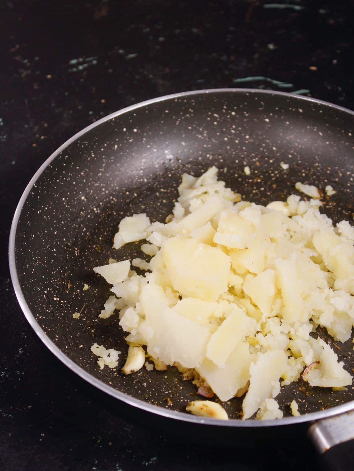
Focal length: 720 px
The extra depth of the spot at pixel (16, 343) over the sliced garlic at (207, 409) is 0.06 metres.
For the spot at pixel (278, 173) versus the spot at pixel (304, 372), closer to the camera is the spot at pixel (304, 372).
Relative to the camera, the yellow potato piece at (196, 268) sits at a depth of 0.40 metres.
The chunk of boiled potato at (172, 331) sits 0.38 metres from the camera.
From the look of it, the spot at pixel (244, 352) is 0.38 metres from the camera.
